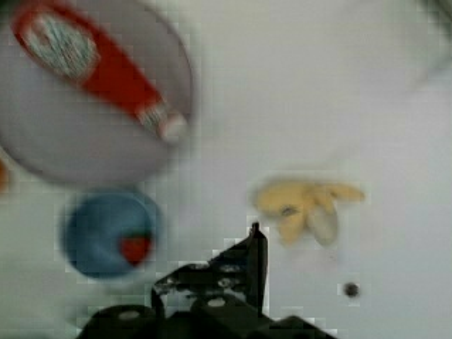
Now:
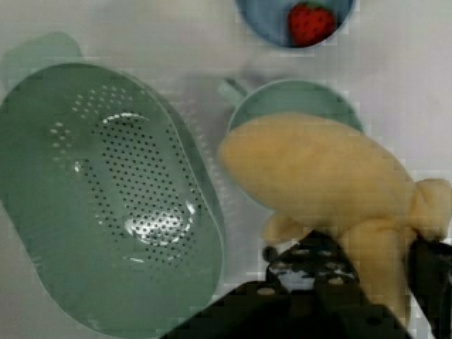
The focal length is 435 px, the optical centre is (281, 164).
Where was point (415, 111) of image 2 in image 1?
out of view
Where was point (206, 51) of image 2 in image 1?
out of view
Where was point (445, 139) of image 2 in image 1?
out of view
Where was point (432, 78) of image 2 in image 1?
out of view
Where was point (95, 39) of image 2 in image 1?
out of view
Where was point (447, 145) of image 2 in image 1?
out of view
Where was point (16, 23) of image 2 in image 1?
out of view
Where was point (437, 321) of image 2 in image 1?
on the gripper
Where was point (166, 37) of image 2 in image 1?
out of view
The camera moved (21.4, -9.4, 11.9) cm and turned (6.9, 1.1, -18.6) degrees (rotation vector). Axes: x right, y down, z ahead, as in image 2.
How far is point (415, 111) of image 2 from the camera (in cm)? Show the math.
In image 1: out of view, so can't triangulate
Depth ≈ 46.0 cm
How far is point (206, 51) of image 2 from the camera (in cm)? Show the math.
In image 1: out of view, so can't triangulate
Depth ≈ 46.1 cm
